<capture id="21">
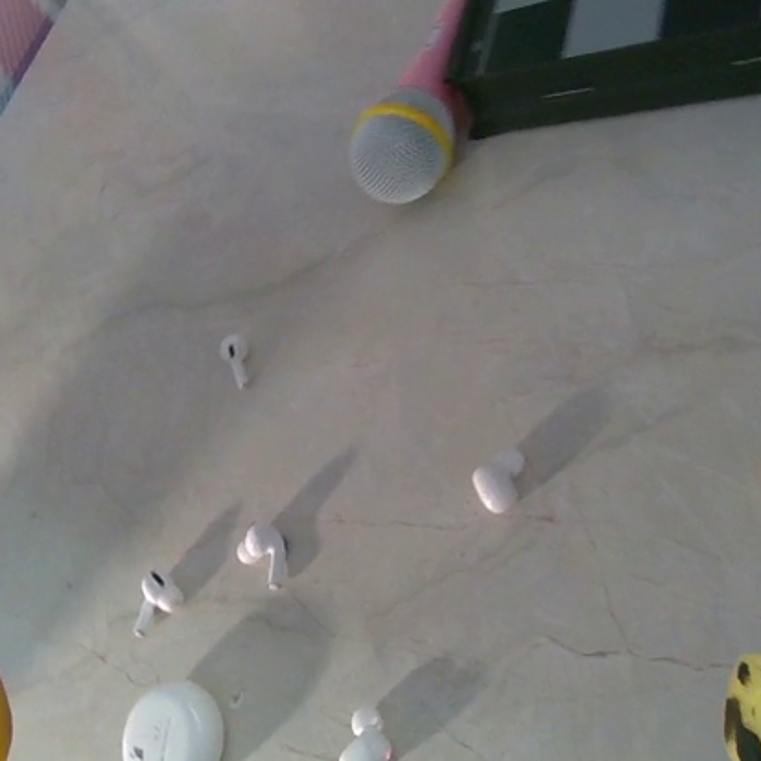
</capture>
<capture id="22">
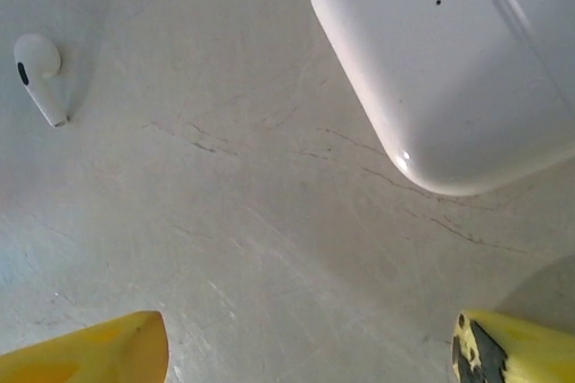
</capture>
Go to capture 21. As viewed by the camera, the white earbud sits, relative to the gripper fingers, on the left.
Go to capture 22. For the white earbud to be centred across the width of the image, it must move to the right.
